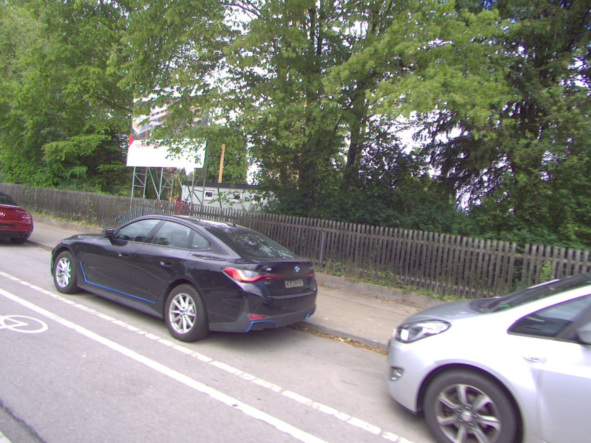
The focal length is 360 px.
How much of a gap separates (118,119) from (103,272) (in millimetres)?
18411

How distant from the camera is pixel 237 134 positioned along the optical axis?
8317 mm

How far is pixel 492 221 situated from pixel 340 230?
11.0 ft

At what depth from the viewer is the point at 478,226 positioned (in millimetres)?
8003

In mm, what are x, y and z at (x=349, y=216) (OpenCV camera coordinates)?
(1357, -124, 9050)

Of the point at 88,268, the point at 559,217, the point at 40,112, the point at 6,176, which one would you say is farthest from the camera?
the point at 6,176

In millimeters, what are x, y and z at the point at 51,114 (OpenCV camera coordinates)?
(-10855, -4583, 16822)

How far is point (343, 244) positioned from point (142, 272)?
16.7 feet

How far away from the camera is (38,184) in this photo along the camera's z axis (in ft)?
57.4

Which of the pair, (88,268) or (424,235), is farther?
(424,235)

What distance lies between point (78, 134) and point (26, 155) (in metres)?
2.82

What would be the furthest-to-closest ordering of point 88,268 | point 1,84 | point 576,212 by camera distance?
point 1,84 > point 576,212 > point 88,268

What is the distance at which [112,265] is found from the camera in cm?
519

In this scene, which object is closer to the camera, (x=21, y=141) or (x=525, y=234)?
(x=525, y=234)

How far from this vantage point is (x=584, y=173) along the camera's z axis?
6.49 m

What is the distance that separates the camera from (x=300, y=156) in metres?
10.0

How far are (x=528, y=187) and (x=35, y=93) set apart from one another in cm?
2001

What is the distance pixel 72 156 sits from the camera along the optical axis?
55.7ft

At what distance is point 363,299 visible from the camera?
7379 mm

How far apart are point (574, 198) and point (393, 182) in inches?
152

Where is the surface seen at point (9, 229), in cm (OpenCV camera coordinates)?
(-755, 22, 996)

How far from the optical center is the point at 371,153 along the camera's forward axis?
8.93 m
